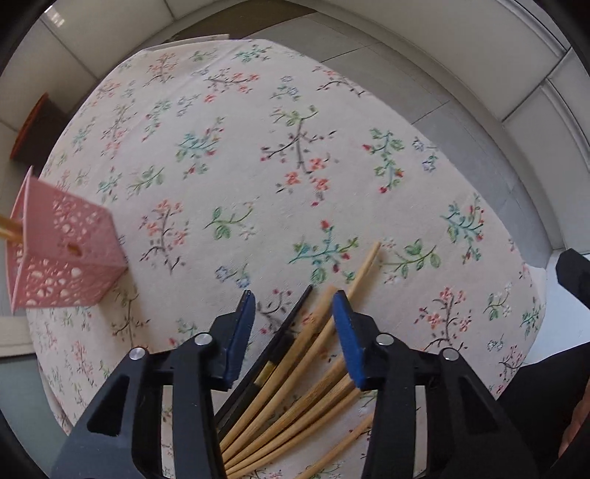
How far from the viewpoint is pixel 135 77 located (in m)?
0.181

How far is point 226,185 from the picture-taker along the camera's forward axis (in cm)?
15.2

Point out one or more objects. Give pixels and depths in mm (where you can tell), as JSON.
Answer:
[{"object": "cream floral tablecloth", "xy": [257, 147], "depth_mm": 155}, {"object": "pink perforated square holder", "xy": [62, 254]}]

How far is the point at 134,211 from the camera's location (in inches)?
6.15

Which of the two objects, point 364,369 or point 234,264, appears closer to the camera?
point 364,369

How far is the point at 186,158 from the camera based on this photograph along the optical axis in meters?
0.159

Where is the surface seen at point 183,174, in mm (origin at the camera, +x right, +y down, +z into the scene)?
(-87, -52, 157)

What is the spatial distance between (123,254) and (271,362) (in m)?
0.147

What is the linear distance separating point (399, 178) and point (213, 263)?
14.1cm

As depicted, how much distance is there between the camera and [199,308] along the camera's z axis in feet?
0.462

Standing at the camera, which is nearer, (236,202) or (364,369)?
(364,369)

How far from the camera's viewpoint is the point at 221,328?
0.278 ft

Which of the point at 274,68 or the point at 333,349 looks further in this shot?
the point at 274,68

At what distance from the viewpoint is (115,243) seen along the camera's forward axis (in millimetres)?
148

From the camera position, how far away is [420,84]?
17.60 inches

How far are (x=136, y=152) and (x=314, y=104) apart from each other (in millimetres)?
168

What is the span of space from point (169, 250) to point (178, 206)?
3.3 centimetres

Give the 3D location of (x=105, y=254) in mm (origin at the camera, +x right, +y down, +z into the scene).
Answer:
(-145, 10, 129)
